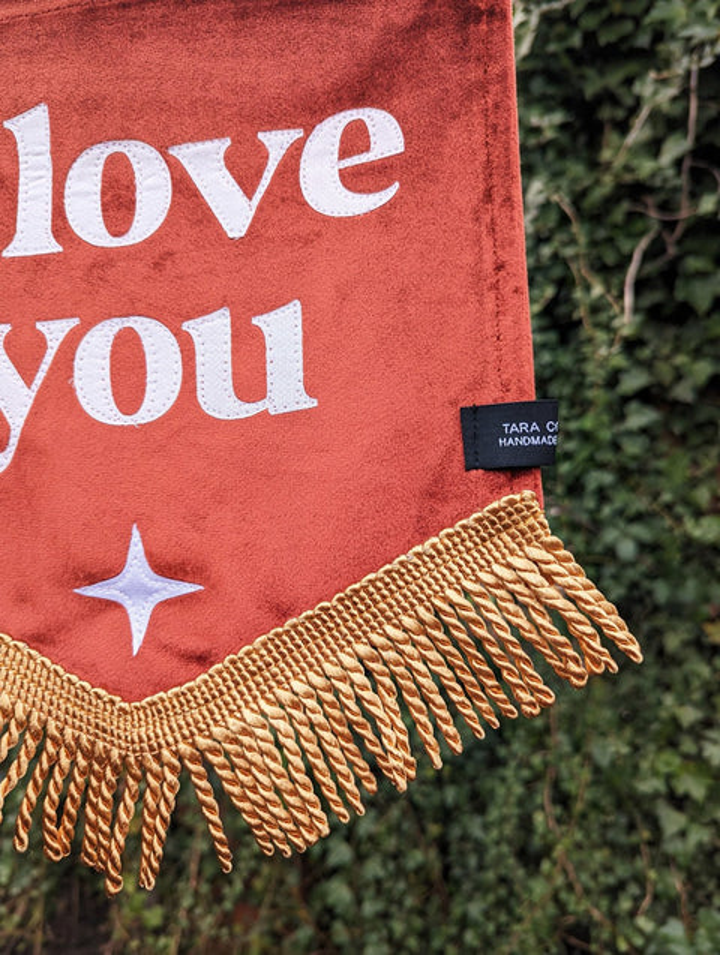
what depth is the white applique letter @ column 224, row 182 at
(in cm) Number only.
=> 41.0
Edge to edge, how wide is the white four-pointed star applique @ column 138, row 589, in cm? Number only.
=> 4.5
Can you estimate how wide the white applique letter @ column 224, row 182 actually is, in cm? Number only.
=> 4.3
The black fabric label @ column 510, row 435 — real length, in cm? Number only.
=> 3.3
